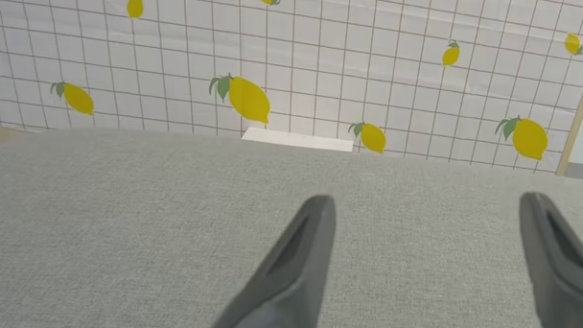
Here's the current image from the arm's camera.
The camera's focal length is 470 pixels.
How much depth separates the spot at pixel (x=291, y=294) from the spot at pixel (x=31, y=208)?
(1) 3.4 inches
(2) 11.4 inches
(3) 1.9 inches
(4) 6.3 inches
2
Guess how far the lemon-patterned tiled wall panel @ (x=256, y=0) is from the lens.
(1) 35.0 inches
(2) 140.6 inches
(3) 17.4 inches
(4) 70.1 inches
1
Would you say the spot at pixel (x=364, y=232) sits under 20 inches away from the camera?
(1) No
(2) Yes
2
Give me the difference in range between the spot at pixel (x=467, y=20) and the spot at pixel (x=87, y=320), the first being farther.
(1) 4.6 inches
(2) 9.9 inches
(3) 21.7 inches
3
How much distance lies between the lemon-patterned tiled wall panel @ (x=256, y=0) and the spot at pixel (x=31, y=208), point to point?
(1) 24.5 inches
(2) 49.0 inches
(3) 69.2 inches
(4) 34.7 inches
1
